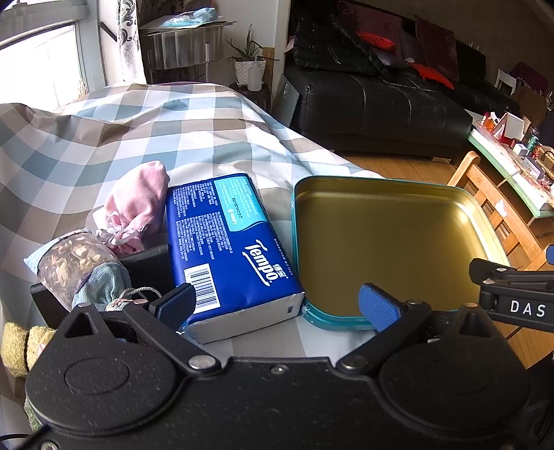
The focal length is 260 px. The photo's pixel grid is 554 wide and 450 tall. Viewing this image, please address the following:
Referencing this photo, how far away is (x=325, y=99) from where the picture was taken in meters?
0.893

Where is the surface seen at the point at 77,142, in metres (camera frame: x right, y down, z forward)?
(-0.411, -0.169, 0.386)

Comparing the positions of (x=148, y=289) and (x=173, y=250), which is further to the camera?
(x=173, y=250)

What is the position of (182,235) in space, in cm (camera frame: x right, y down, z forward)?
(-8.5, 0.9, 21.6)

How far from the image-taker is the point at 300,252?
0.948 feet

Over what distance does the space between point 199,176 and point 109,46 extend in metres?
1.170

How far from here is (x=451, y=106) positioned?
3.329ft

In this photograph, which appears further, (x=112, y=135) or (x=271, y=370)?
(x=112, y=135)

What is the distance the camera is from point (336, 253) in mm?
293

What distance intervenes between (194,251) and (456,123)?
1.388m

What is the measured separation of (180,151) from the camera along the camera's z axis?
405 mm

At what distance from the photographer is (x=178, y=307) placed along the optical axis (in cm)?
11.1

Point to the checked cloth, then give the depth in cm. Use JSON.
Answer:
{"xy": [145, 138], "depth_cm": 42.5}

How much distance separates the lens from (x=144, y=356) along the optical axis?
0.056 m

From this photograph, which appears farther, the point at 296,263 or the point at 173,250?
the point at 296,263

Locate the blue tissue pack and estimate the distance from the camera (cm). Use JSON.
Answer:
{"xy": [225, 249], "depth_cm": 20.9}

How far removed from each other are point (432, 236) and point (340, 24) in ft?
4.083

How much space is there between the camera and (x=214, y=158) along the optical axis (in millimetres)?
381

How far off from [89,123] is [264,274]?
505mm
